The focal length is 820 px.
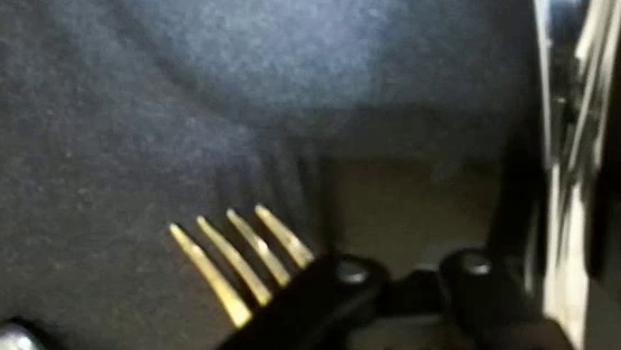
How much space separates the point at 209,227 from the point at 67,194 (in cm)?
3.0

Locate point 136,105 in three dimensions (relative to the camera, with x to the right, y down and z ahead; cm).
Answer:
(-3.4, -1.4, 17.1)

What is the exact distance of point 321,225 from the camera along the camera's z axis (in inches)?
6.89

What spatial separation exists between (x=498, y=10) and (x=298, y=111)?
0.04 meters

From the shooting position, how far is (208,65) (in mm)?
166

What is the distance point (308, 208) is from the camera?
17.4cm

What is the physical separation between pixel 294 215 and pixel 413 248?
2.6cm

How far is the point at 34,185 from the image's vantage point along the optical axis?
181mm

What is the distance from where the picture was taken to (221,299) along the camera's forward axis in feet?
0.61

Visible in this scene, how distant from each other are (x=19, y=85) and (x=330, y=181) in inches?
2.54

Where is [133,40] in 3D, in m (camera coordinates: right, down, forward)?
(-0.034, -0.026, 0.166)

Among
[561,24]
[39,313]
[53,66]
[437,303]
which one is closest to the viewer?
[437,303]

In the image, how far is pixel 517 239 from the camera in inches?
5.70

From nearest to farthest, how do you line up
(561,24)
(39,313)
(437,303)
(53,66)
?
1. (437,303)
2. (561,24)
3. (53,66)
4. (39,313)

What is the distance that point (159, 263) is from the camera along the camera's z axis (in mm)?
184

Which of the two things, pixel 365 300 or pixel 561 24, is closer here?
pixel 365 300

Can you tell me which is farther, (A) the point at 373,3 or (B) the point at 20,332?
(B) the point at 20,332

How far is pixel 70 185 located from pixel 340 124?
0.06 metres

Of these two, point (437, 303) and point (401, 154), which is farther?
point (401, 154)

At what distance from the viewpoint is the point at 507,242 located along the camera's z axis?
14.3 cm

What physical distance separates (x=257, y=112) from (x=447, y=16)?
0.140 feet

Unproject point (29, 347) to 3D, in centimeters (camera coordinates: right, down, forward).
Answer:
(-6.1, 3.8, 19.3)

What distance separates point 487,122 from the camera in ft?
0.53
